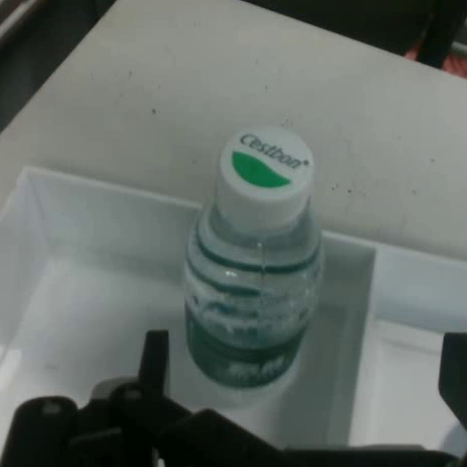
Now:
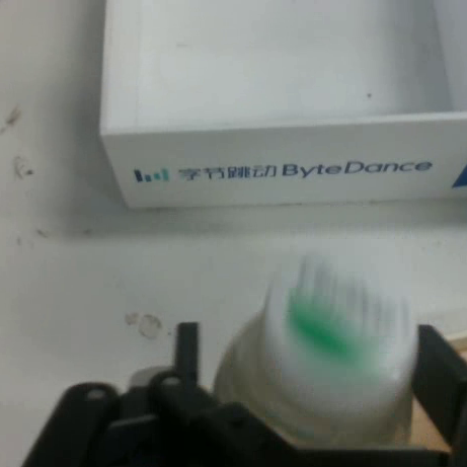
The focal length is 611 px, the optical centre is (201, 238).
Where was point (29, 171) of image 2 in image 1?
out of view
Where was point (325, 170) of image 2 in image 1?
out of view
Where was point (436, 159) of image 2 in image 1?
out of view
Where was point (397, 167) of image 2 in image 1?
out of view
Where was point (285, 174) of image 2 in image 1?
out of view
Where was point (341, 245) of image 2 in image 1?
out of view
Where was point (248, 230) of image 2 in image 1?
out of view
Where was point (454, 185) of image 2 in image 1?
out of view
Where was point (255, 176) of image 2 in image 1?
out of view
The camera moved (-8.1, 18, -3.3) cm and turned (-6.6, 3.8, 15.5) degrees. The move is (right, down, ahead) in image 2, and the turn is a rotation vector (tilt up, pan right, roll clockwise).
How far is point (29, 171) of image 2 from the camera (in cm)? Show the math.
Match in image 1: out of view, so can't triangulate
Depth: about 36.7 cm
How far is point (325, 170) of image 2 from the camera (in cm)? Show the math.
Match in image 1: out of view, so can't triangulate
Depth: about 31.3 cm
